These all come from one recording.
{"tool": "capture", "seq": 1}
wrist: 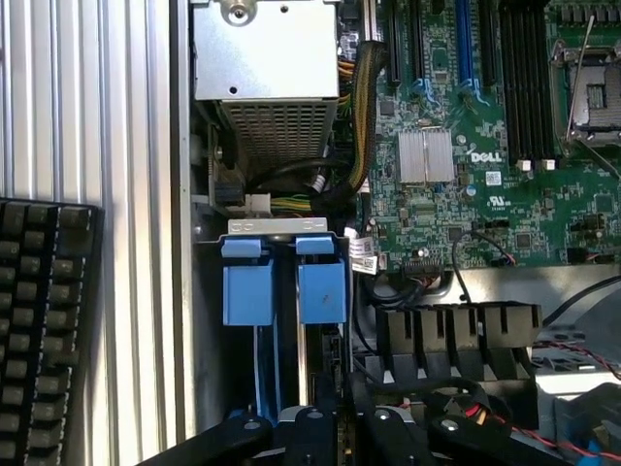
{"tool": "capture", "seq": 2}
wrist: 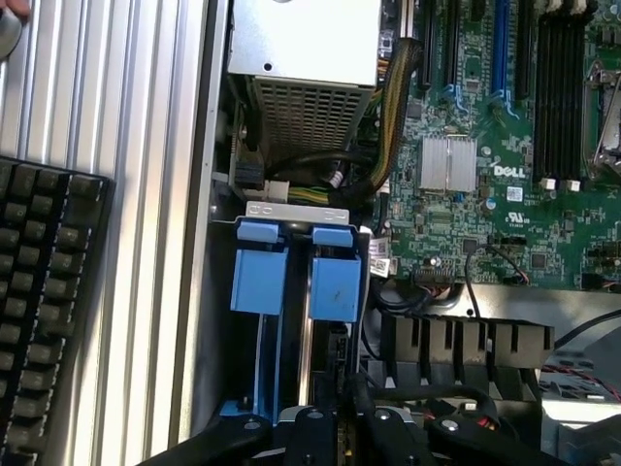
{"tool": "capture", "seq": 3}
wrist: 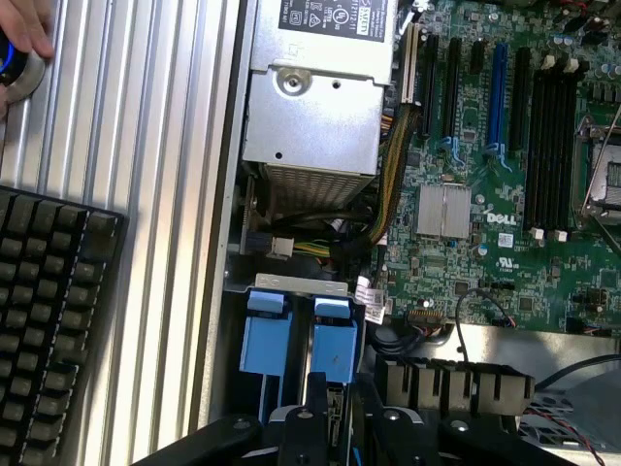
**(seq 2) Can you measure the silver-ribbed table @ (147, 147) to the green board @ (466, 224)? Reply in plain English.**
Estimated: 0.270 m.

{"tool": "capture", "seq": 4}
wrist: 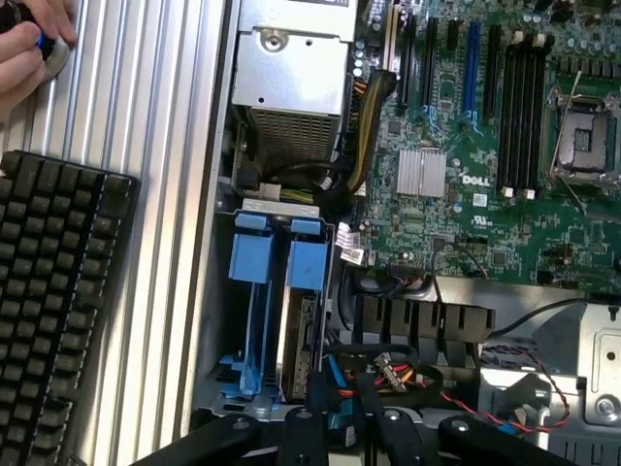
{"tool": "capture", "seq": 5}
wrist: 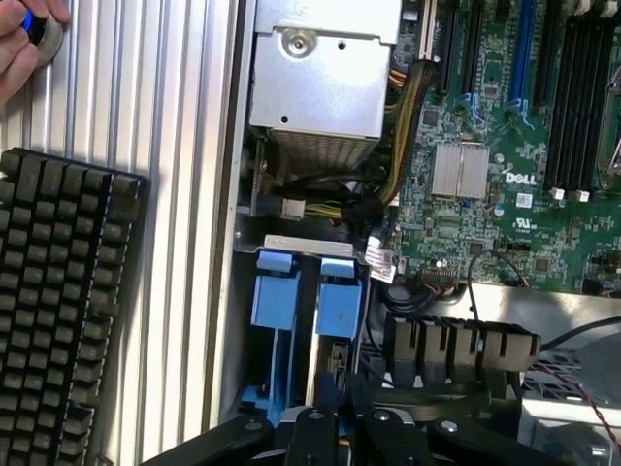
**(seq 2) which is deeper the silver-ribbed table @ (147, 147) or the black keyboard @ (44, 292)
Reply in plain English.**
The silver-ribbed table lies farther out.

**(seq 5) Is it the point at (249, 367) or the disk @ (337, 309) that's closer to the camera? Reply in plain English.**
I'd say the disk @ (337, 309).

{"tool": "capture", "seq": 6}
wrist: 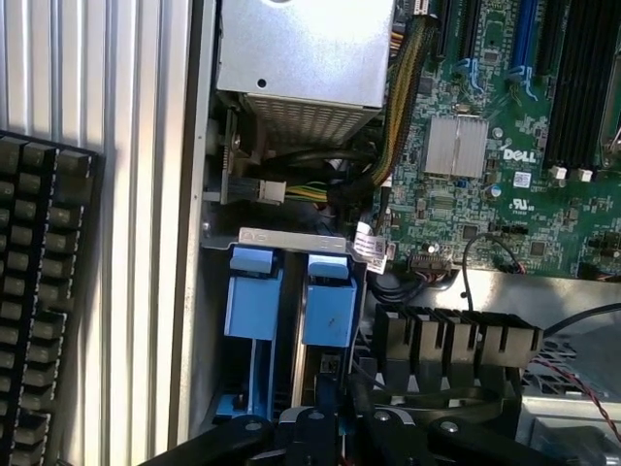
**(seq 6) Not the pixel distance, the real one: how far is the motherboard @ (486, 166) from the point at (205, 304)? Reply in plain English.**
Around 0.239 m, point to point.

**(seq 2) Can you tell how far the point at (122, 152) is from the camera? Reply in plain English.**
Around 0.317 m.

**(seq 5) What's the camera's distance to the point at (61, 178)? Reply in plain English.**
That's 0.314 m.

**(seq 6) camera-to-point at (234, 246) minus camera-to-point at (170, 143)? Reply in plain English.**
Close to -0.144 m.

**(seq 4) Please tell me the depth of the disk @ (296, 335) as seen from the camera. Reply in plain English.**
0.219 m, roughly.

